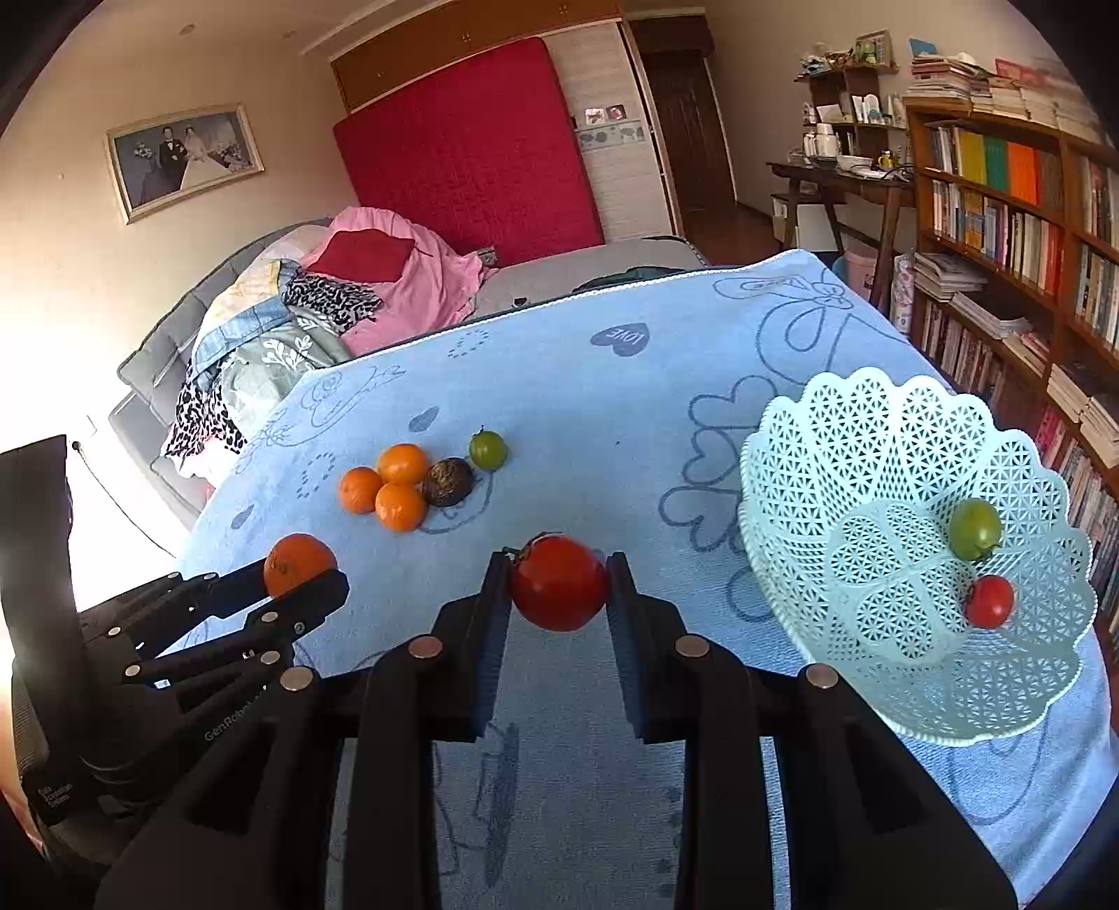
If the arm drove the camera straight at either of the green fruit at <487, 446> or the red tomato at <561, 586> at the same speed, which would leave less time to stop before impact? the red tomato
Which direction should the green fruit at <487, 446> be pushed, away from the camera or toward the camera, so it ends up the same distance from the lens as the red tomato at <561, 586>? toward the camera
